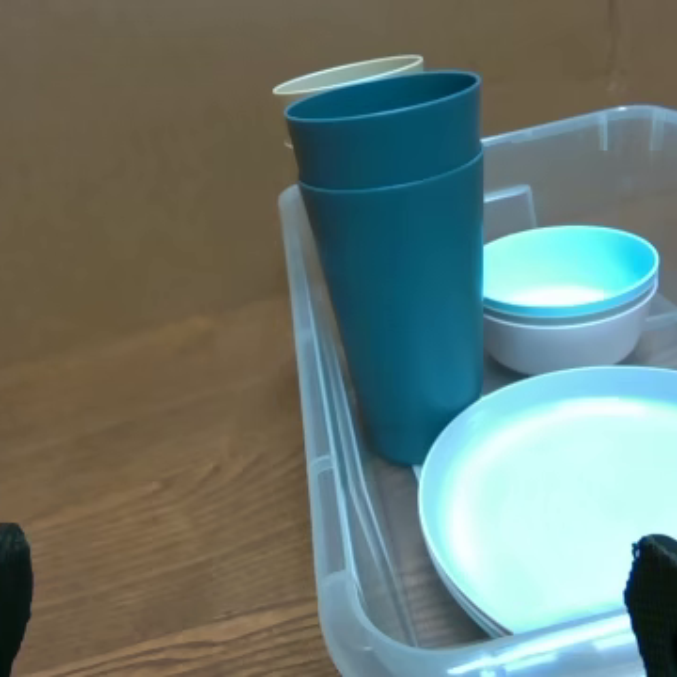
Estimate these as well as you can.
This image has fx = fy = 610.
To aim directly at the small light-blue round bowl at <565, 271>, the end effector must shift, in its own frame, down.
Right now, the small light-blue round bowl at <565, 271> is 38.8 cm from the gripper tips.
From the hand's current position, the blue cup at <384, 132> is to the right.
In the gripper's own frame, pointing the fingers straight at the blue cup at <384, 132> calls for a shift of 2.0 cm right and 4.0 cm up.
